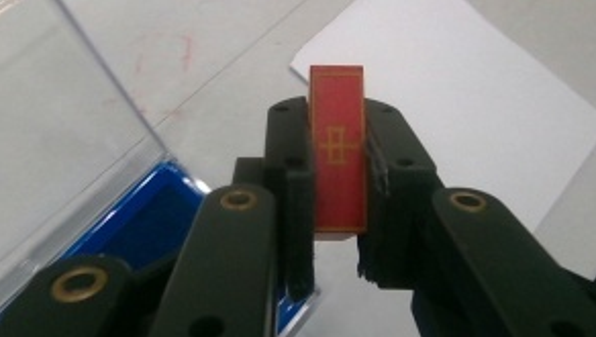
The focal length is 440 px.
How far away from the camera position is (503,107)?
231 mm

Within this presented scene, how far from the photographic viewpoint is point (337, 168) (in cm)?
10.0

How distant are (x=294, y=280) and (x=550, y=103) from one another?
207 mm

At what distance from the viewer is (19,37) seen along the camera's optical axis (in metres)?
0.212

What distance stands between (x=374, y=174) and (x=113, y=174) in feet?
0.470

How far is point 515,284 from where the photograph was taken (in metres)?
0.060

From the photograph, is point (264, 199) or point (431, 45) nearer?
point (264, 199)

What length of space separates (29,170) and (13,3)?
88 mm

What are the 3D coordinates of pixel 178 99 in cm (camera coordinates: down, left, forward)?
(-3.3, 5.7, 21.1)

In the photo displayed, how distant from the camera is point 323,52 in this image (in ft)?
0.750

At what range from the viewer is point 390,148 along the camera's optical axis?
0.300 feet

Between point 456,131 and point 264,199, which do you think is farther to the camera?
point 456,131

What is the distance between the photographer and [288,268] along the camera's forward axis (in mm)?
90

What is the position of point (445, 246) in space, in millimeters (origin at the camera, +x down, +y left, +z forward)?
(13, -24, 73)

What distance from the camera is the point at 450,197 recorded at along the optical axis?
0.267 feet

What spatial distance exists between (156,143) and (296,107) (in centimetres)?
11.2

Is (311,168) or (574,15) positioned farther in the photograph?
(574,15)
